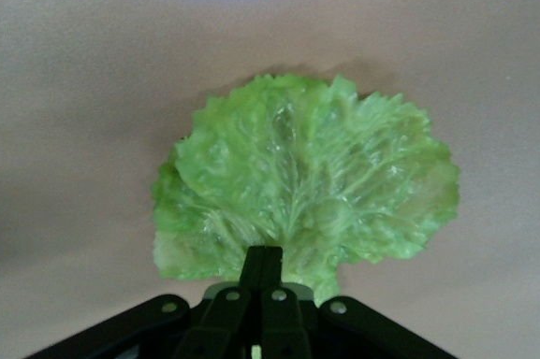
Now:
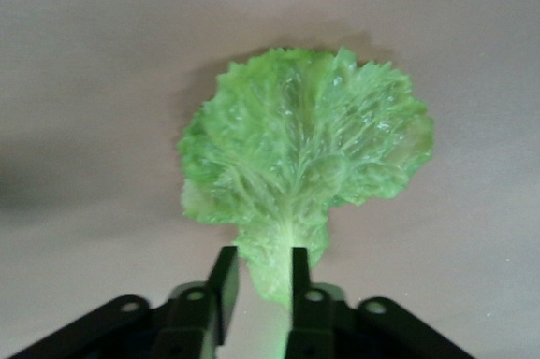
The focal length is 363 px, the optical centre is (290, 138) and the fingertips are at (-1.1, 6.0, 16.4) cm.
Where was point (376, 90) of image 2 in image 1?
[385, 126]
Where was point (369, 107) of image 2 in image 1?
[376, 146]
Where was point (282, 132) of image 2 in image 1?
[272, 171]
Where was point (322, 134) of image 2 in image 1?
[319, 174]
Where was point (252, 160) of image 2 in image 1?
[237, 205]
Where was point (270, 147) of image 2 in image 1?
[257, 190]
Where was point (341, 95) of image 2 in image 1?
[338, 132]
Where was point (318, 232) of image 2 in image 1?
[326, 287]
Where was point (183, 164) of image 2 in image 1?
[155, 213]
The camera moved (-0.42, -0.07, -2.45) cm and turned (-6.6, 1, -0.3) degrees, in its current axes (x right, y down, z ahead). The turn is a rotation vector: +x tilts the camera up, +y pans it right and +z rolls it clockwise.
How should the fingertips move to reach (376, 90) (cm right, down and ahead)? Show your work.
Same point in image 1: (385, 126)
Lens distortion: small
Corrected for the turn = (385, 126) rotated by (6.6, -1, 0.3) degrees = (379, 84)
Parallax in y = 84 - 90 = -6 px, too small to triangulate
Estimated depth ≈ 14.9 cm
Right of the camera = (x - centre x) × depth / focal length = (376 - 290) × 14.9 / 363 = 3.5 cm
Down from the camera = (y - centre y) × depth / focal length = (90 - 138) × 14.9 / 363 = -2.0 cm
From the fingertips = (right, down, depth) - fingertips = (3.5, -2.0, 14.9) - (-1.1, 6.0, 16.4) = (4.6, -8.0, -1.5) cm
Between the fingers? no
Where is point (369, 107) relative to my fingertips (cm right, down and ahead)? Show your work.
Same point in image 1: (376, 146)
Lens distortion: small
Corrected for the turn = (376, 146) rotated by (6.6, -1, 0.3) degrees = (370, 105)
Parallax in y = 105 - 107 = -2 px, too small to triangulate
Estimated depth ≈ 15.0 cm
Right of the camera = (x - centre x) × depth / focal length = (369 - 290) × 15.0 / 363 = 3.3 cm
Down from the camera = (y - centre y) × depth / focal length = (107 - 138) × 15.0 / 363 = -1.3 cm
From the fingertips = (right, down, depth) - fingertips = (3.3, -1.3, 15.0) - (-1.1, 6.0, 16.4) = (4.4, -7.3, -1.4) cm
Between the fingers? no
